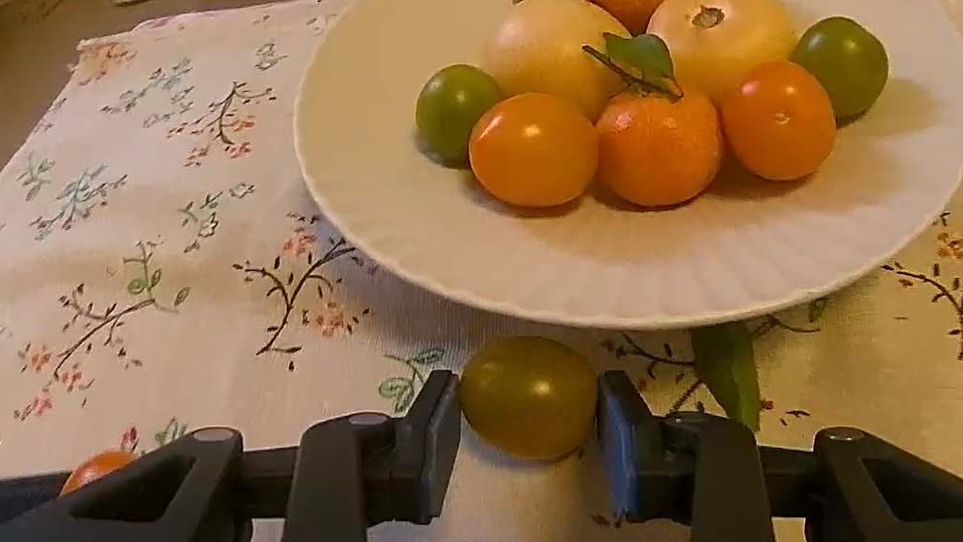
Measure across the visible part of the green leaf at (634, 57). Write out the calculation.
Actual size ≈ 1.7 cm
Edges: (609, 57), (672, 58)
Size in the image = √((672 − 609)² + (58 − 57)²) = 63 px
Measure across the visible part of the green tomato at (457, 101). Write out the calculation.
Actual size ≈ 2.8 cm
Edges: (430, 151), (476, 67)
Size in the image = √((476 − 430)² + (151 − 67)²) = 96 px
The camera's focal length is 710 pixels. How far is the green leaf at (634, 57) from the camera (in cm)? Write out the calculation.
Distance = focal length × actual size ÷ size in the image = 710 × 1.7 ÷ 63 = 19.2 cm
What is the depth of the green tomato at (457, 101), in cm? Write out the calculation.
Distance = focal length × actual size ÷ size in the image = 710 × 2.8 ÷ 96 = 20.7 cm
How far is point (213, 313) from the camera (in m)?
0.21
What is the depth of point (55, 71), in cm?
110.4
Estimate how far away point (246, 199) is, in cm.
23.4
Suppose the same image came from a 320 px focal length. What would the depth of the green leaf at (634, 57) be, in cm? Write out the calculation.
Distance = focal length × actual size ÷ size in the image = 320 × 1.7 ÷ 63 = 8.6 cm
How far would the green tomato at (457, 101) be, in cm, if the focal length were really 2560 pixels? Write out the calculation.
Distance = focal length × actual size ÷ size in the image = 2560 × 2.8 ÷ 96 = 74.7 cm
